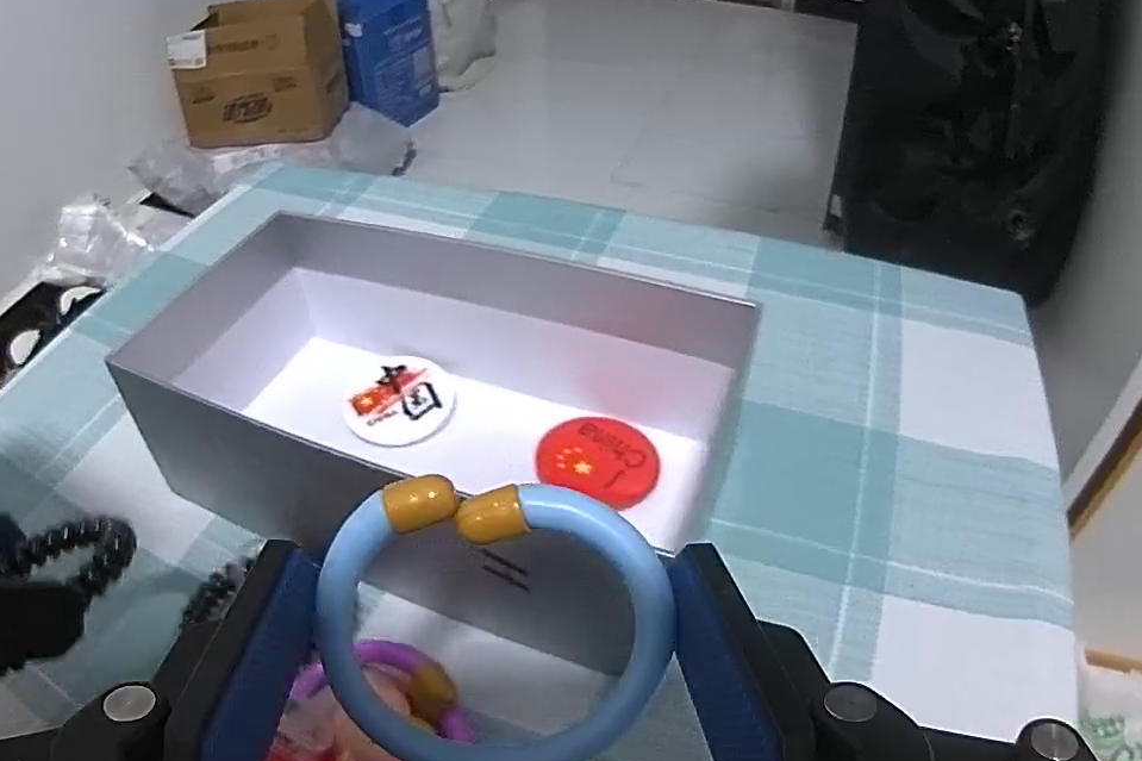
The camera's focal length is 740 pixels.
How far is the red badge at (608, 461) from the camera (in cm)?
25.3
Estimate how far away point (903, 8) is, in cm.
36.5
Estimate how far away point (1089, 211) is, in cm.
36.3
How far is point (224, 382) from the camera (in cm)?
26.2
